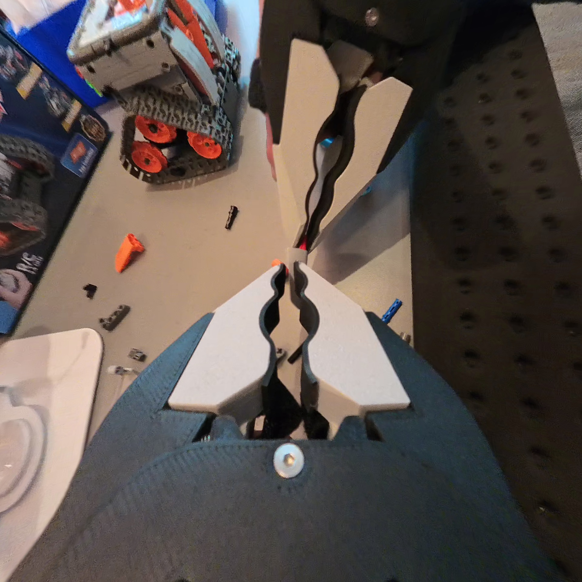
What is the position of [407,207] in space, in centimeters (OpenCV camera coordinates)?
(9.5, -6.8, 19.9)

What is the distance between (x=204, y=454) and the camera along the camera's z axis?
50 mm

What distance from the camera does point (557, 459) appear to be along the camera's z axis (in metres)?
0.115

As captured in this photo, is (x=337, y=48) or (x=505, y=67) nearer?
(x=337, y=48)

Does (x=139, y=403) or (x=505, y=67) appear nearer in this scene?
(x=139, y=403)

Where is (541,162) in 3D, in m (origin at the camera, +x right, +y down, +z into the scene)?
(0.163, -0.084, 0.159)

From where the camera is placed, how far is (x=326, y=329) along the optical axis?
87 mm

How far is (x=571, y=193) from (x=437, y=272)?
90mm

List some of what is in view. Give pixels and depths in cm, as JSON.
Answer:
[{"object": "beige table", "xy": [195, 239], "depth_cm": 25.5}, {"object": "dark perforated mat", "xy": [503, 252], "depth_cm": 14.9}, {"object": "white tray", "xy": [47, 378], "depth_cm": 24.8}, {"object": "printed box", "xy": [38, 157], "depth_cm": 29.5}]

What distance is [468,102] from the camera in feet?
0.613

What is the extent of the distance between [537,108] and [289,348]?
246mm

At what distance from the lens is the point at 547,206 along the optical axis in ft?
0.493

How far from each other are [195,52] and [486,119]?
242 mm

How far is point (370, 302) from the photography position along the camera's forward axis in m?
0.184

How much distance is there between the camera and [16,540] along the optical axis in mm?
200

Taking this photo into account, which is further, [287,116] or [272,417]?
[272,417]

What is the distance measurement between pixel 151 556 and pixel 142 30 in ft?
0.979

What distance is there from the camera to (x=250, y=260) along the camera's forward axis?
22.7cm
